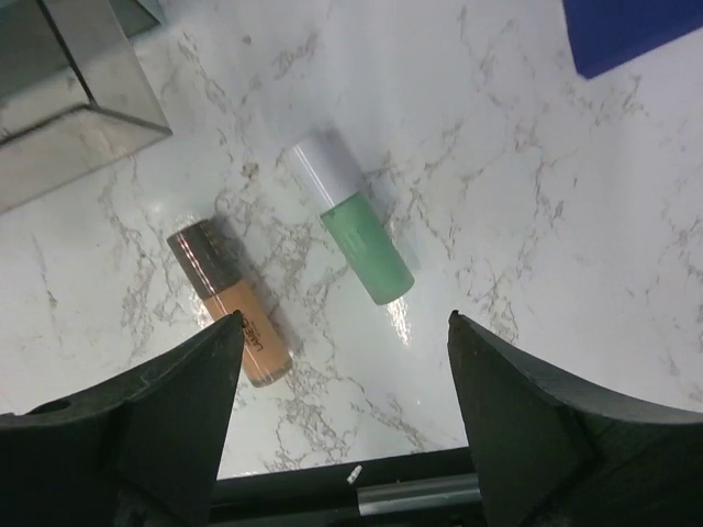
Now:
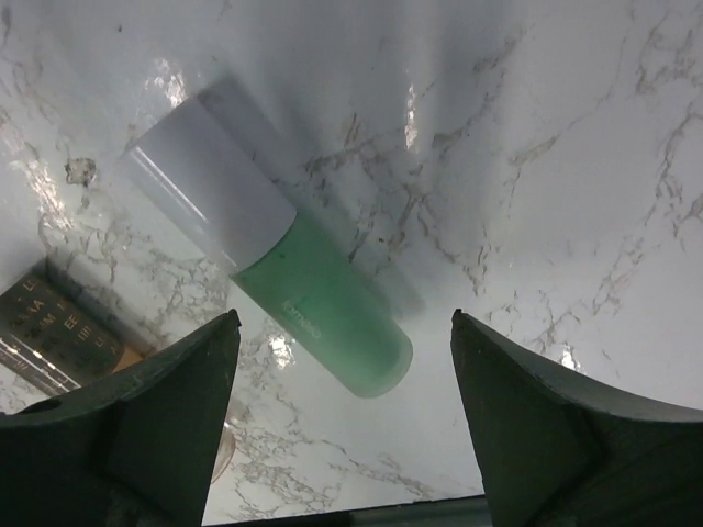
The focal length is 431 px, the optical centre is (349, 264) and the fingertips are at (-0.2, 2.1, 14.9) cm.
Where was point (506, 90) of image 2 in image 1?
[457, 145]
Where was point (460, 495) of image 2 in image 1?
[447, 447]
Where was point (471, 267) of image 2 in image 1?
[446, 239]
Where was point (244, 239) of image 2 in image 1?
[336, 192]
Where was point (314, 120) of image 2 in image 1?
[370, 152]
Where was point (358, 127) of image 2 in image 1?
[390, 157]
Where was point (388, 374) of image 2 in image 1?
[399, 286]
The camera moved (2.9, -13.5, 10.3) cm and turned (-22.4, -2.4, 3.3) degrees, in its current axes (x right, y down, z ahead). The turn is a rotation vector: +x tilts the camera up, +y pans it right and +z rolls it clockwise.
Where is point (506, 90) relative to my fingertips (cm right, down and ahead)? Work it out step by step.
Same point in image 1: (457, 145)
Lens distortion: small
Corrected for the turn = (457, 145) rotated by (22.4, 2.4, -3.3) degrees = (489, -83)
Disparity in y = -83 - 90 = -173 px
Pixels from centre = -83 - 264 = -347 px
Depth = (focal length · move down - pixels from centre · move ahead) / disparity = (431 · (-13.5) - (-347) · 10.3) / (-173) = (-5818.5 - (-3574.1)) / (-173) = -2244.4 / (-173) = 13.0 cm
Right of the camera = (x - centre x) · depth / focal length = (506 - 349) · 13.0 / 431 = 4.7 cm
Down from the camera = (y - centre y) · depth / focal length = (90 - 264) · 13.0 / 431 = -5.2 cm
Offset = (right, down, depth) - fingertips = (4.7, -5.2, 13.0) - (-0.2, 2.1, 14.9) = (4.9, -7.3, -1.9) cm
Is that point where the fingertips would close? no
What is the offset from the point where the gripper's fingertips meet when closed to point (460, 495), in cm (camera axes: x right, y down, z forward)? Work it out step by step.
Same point in image 1: (447, 447)
Lens distortion: small
Corrected for the turn = (447, 447) rotated by (22.4, 2.4, -3.3) degrees = (463, 264)
Disparity in y = 264 - 495 = -231 px
Pixels from centre = 264 - 264 = 0 px
Depth = (focal length · move down - pixels from centre · move ahead) / disparity = (431 · (-13.5) - 0 · 10.3) / (-231) = (-5818.5 - 0) / (-231) = -5818.5 / (-231) = 25.2 cm
Right of the camera ≈ 6.6 cm
Down from the camera ≈ 13.7 cm
Offset = (right, down, depth) - fingertips = (6.6, 13.7, 25.2) - (-0.2, 2.1, 14.9) = (6.8, 11.6, 10.3) cm
Is that point where the fingertips would close? no
